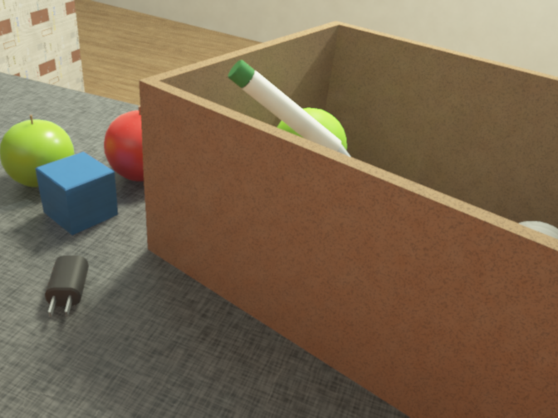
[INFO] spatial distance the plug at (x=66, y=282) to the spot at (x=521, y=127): 45.3 cm.
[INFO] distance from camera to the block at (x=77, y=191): 48.5 cm.
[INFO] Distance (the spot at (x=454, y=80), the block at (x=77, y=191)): 39.7 cm.
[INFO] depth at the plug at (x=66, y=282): 41.9 cm.
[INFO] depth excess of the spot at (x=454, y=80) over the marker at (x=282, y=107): 13.1 cm.
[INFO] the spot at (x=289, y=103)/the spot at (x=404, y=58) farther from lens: The spot at (x=404, y=58).
